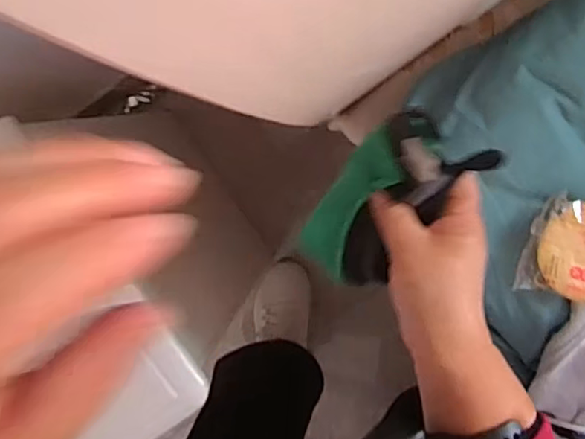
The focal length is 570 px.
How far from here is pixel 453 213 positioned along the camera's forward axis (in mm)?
349

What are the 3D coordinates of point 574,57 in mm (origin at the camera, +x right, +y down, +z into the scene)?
(217, -123, 393)

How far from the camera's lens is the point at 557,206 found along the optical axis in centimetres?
39.7

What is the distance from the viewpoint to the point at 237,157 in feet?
3.46

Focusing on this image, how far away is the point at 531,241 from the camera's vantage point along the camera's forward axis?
406mm

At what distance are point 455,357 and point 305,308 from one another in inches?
27.23

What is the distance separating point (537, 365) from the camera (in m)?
0.47

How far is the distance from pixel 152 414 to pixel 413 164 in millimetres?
383

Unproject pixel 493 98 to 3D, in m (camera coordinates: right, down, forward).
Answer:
(0.156, -0.093, 0.413)

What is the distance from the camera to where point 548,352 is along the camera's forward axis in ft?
1.46

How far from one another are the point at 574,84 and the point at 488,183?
0.10 meters

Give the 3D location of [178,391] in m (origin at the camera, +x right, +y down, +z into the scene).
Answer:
(-0.092, 0.151, 0.605)

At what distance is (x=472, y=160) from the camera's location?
1.077ft

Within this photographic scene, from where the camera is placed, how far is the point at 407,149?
0.33m

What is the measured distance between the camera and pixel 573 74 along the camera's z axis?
0.39 m
